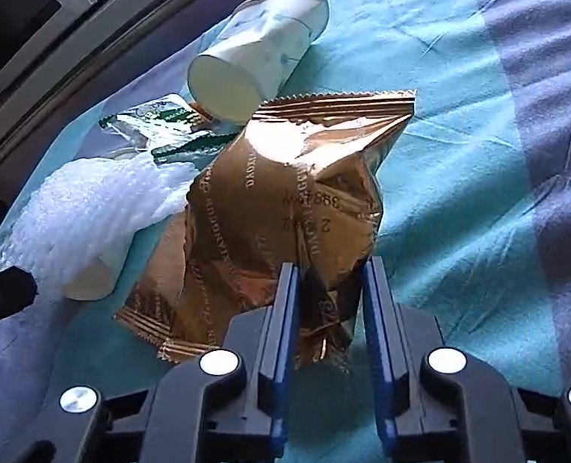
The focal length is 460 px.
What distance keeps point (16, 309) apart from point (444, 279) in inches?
7.23

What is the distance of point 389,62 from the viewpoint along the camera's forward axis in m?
0.230

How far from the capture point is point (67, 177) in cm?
23.4

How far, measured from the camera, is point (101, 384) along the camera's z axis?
8.24 inches

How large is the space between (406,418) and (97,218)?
0.176 m

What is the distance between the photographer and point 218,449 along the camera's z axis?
0.071 metres

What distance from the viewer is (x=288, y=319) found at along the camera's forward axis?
0.325ft

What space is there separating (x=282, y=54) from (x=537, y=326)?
202mm

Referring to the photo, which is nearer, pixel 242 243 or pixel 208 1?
pixel 242 243

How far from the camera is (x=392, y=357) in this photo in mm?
82

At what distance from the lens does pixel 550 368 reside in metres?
0.104

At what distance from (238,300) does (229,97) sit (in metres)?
0.150

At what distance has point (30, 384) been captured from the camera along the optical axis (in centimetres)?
24.9

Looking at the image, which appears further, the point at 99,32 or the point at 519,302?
the point at 99,32

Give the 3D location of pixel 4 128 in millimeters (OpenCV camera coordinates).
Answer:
(-529, -170, 723)

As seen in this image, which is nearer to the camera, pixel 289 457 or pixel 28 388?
pixel 289 457

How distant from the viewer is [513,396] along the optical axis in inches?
2.67

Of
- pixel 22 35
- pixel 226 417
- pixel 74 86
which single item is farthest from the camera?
pixel 22 35

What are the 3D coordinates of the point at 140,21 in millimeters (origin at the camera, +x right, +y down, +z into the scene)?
(-234, -318, 633)

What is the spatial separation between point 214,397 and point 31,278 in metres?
0.155

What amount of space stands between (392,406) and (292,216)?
7.5 cm

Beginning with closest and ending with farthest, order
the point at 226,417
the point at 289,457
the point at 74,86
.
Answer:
the point at 226,417 < the point at 289,457 < the point at 74,86

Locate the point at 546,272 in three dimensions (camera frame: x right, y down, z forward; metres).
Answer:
(0.076, 0.014, 0.119)
